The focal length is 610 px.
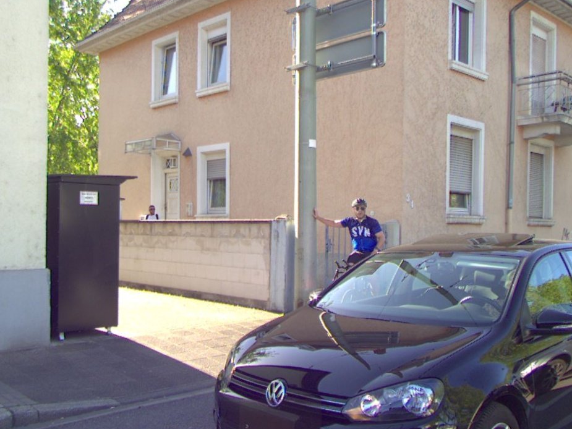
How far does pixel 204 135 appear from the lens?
16.6 m

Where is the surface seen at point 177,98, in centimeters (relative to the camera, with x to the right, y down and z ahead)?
(-314, -320, 1743)

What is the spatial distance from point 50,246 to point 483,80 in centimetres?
1113

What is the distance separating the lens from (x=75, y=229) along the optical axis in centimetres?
714

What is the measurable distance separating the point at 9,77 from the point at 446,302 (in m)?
5.11

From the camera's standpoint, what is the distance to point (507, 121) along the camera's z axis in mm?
15899

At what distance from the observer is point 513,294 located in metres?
3.97

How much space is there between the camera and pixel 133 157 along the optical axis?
18977 millimetres

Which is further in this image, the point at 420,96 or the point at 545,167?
the point at 545,167

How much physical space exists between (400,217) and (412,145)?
1427 millimetres

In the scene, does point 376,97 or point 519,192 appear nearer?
point 376,97

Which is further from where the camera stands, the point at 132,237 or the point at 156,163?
the point at 156,163

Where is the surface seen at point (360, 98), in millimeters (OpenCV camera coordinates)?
(1517, -2339, 13283)

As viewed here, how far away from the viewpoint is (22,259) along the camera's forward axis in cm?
668

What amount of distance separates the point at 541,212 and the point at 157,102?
11.2m

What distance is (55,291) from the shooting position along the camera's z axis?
7073mm

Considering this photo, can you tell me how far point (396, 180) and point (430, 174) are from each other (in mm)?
994

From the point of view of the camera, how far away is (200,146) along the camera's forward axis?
16739 millimetres

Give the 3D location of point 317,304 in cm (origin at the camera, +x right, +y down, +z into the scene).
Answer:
(23, 66, 472)

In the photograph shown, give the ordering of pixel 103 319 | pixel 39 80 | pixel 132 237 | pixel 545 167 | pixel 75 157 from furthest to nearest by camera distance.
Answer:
pixel 75 157
pixel 545 167
pixel 132 237
pixel 103 319
pixel 39 80

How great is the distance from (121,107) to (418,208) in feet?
35.4

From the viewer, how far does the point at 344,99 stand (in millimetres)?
13567

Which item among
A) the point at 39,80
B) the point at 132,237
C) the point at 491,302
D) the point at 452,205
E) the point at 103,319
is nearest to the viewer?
the point at 491,302
